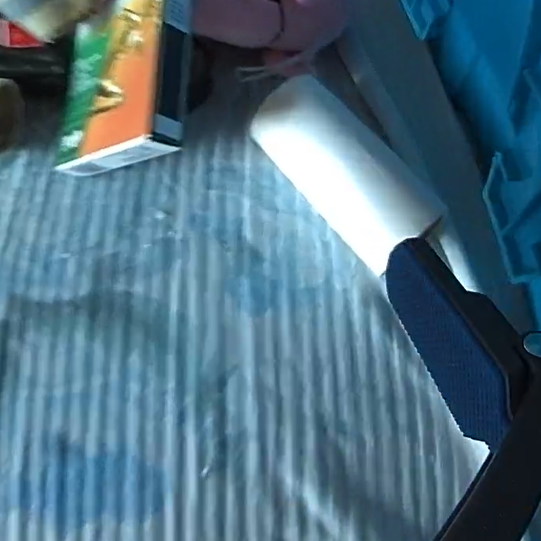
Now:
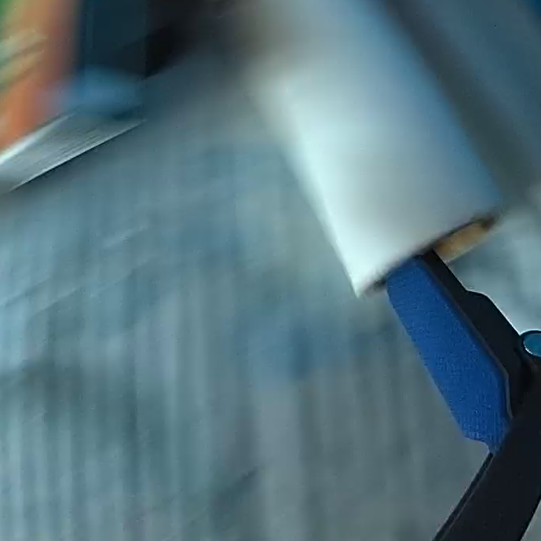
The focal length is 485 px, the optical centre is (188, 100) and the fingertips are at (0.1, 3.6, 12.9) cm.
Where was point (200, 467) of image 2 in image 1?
[191, 369]
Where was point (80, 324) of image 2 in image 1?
[117, 272]
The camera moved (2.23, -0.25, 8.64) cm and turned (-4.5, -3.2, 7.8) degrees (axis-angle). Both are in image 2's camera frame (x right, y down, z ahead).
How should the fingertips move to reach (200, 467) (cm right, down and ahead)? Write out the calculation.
In image 1: (191, 369)
Lens distortion: too large to triangulate
Depth by eye ≈ 10.4 cm
Right of the camera ≈ 0.3 cm
Down from the camera ≈ 10.0 cm
From the fingertips = (right, down, depth) − fingertips = (0.3, 10.0, 10.4) − (0.1, 3.6, 12.9) = (0.2, 6.4, -2.5) cm
Between the fingers? no
